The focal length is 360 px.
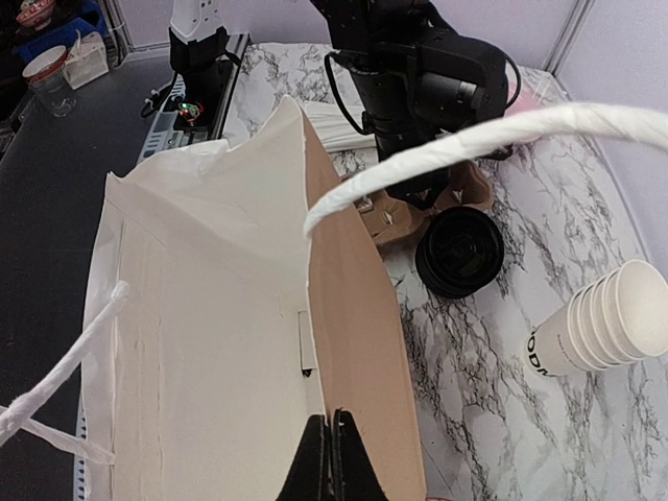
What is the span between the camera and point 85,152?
51.5cm

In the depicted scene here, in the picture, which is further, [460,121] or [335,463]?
[460,121]

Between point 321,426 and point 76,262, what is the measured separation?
1.578ft

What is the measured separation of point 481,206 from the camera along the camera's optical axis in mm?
407

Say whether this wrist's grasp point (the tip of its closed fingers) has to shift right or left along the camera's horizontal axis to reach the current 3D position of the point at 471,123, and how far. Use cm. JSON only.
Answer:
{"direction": "right", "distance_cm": 9.6}

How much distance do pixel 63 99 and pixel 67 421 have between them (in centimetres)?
62.6

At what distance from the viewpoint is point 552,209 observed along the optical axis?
0.479 metres

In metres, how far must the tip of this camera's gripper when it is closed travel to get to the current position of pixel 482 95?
0.214

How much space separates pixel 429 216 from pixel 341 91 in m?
0.303

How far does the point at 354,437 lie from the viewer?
78mm

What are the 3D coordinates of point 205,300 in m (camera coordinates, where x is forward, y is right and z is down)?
(0.364, -0.127, 0.055)

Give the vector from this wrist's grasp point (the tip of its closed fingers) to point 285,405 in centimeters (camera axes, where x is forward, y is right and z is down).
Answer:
(23.8, -4.1, 10.4)

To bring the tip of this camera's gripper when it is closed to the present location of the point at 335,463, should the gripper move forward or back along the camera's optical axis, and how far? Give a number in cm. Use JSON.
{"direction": "back", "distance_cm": 2.2}

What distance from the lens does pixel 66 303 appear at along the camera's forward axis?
15.34 inches

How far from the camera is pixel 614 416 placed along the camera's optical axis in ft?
1.084

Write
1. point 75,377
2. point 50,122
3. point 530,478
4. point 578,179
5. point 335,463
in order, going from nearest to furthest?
point 335,463 < point 530,478 < point 75,377 < point 578,179 < point 50,122

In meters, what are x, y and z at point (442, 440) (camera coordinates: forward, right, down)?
(0.331, 0.124, 0.204)

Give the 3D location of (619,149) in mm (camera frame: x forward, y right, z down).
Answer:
(519, 570, -191)

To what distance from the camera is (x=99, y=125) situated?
21.52 inches

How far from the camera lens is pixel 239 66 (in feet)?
2.025

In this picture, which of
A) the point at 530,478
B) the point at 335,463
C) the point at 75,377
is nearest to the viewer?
the point at 335,463

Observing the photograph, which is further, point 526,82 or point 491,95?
point 526,82

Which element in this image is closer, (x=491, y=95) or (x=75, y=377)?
(x=491, y=95)

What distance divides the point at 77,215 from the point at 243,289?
31.6cm

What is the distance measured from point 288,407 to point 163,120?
495 millimetres

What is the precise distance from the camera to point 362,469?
0.066 m

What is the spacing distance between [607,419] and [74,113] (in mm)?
1031
